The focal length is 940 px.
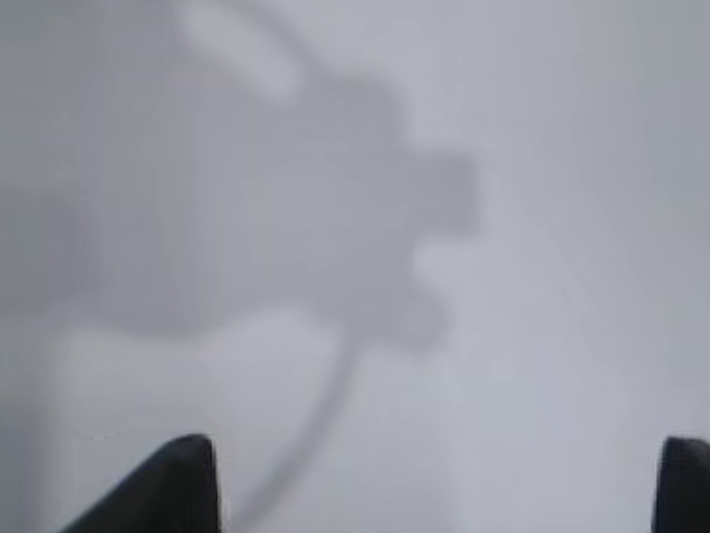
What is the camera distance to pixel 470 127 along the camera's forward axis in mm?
228

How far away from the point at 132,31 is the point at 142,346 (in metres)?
0.07

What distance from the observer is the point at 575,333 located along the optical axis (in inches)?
9.03

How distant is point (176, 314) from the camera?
23.0 cm

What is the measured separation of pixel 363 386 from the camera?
0.23 metres

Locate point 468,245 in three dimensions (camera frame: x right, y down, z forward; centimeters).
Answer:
(2.8, -0.5, 22.9)

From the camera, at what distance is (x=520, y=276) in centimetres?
22.9

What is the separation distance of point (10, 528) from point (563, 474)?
0.438 ft

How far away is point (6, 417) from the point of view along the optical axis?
231mm

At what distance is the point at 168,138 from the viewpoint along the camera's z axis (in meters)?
0.23

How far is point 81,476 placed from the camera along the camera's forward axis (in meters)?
0.23

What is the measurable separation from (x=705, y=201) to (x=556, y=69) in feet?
0.16

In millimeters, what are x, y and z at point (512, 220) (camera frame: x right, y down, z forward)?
(39, -11, 229)

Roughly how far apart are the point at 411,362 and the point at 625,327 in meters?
0.05

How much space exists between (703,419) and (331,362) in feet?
0.31

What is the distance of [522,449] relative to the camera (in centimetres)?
23.0

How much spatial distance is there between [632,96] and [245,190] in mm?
98

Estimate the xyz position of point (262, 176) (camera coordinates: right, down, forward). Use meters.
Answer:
(-0.022, -0.022, 0.229)
